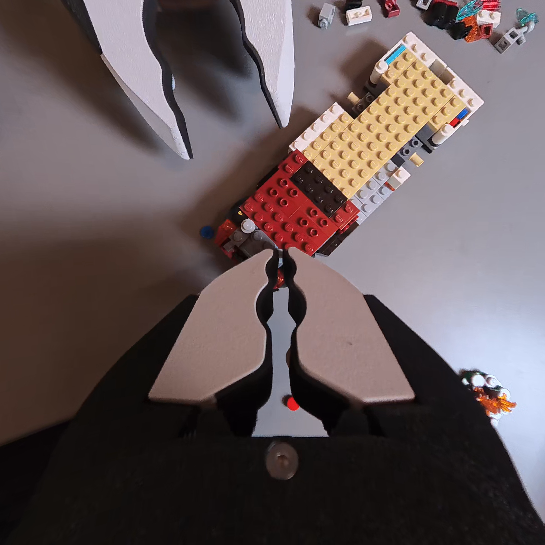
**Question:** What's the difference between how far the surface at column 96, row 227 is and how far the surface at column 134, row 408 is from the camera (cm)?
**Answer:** 12.0

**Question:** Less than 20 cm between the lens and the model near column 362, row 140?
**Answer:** yes

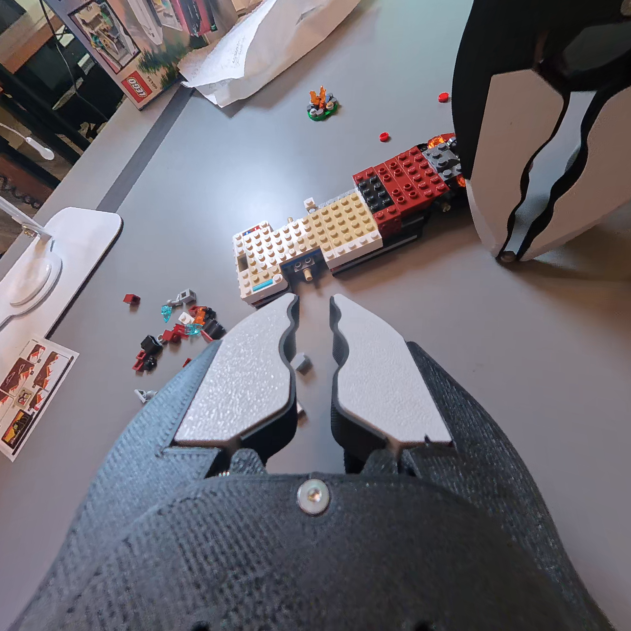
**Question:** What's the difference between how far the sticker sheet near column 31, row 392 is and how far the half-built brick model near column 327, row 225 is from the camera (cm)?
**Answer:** 6.1

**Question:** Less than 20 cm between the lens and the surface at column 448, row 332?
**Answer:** yes

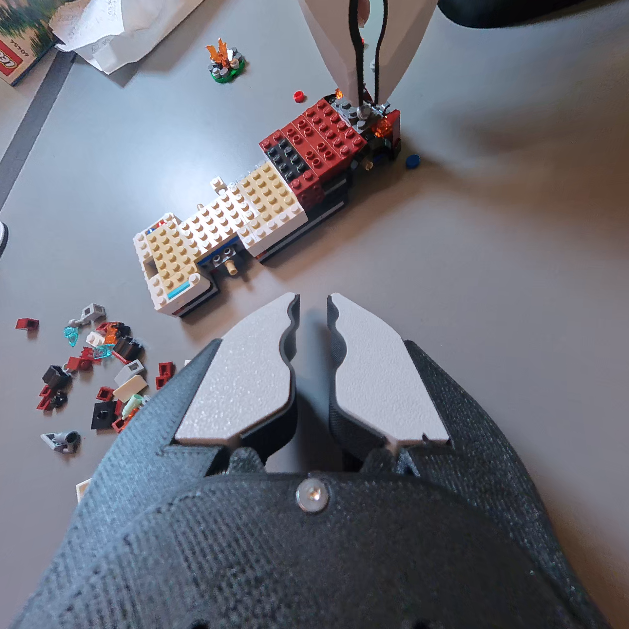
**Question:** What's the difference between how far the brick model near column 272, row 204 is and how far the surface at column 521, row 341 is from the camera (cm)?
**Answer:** 3.7

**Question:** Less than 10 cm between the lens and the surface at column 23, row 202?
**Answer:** no

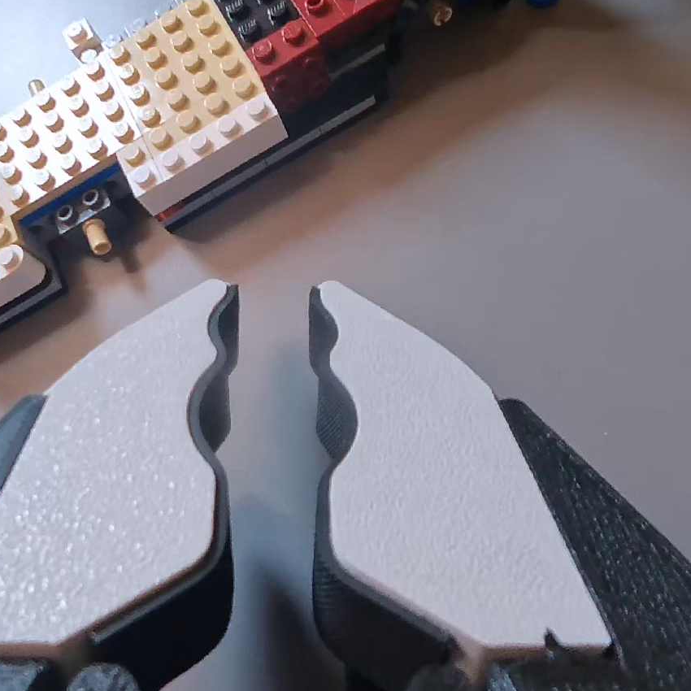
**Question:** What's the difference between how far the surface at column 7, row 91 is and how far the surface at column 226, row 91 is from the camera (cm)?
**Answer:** 4.0

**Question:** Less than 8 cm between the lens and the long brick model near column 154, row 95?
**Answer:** no

